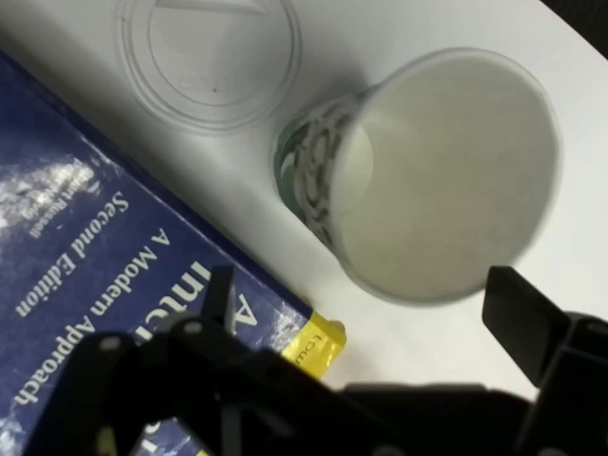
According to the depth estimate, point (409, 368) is 30.2 cm from the camera.
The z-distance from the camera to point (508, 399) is 9.7 cm.
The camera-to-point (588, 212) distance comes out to 33.2 cm.
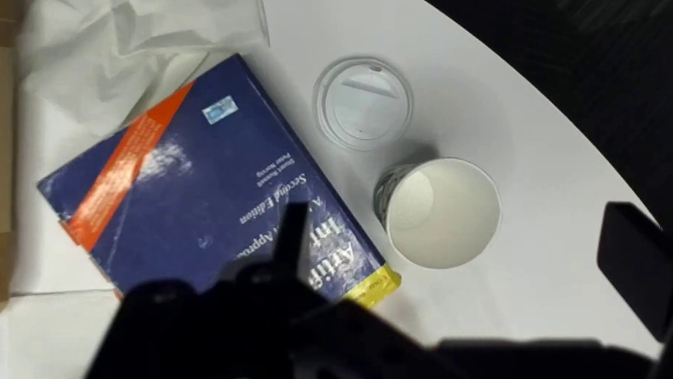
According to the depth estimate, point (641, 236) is 13.5 cm from the camera.
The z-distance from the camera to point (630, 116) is 145.1 cm.
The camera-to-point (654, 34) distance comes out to 143.2 cm.
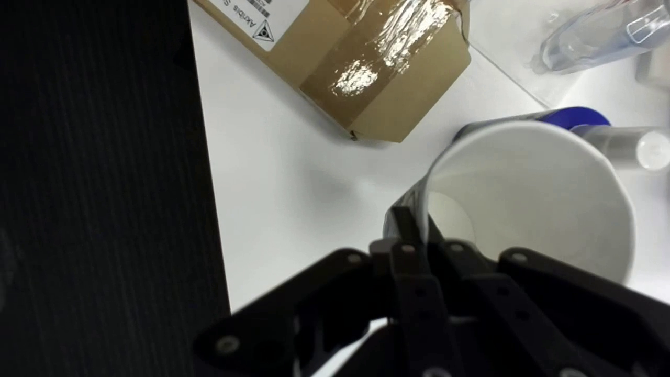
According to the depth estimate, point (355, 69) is 29.1 cm from the camera.
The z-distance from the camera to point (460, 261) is 12.0 cm.
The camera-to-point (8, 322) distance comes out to 111.3 cm.
